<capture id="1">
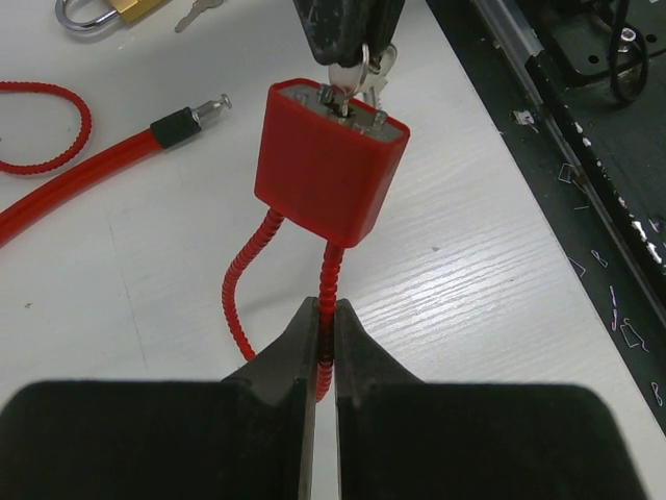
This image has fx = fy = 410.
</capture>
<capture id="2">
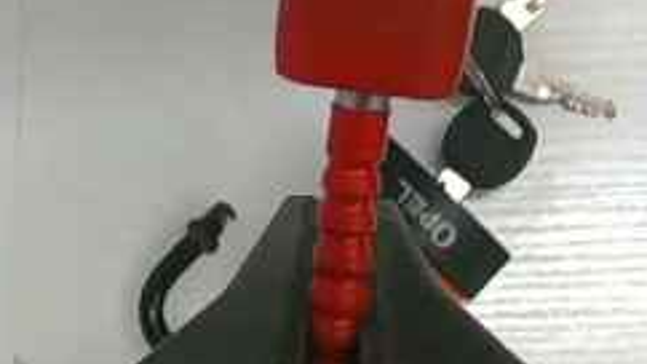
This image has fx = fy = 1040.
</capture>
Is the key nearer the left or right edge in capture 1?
left
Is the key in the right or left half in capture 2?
right
